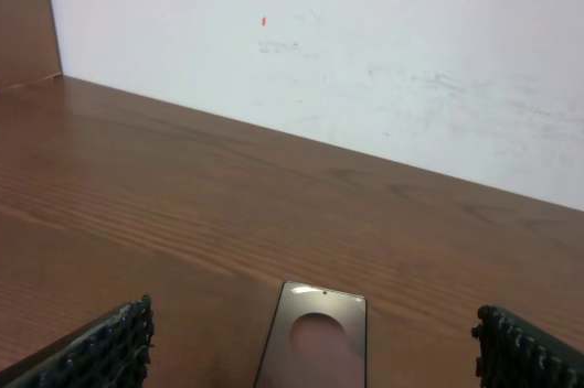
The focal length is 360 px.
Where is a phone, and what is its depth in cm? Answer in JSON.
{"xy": [314, 358], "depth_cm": 26.9}
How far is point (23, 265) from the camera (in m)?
0.28
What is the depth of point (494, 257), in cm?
43.6
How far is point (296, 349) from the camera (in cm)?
27.2
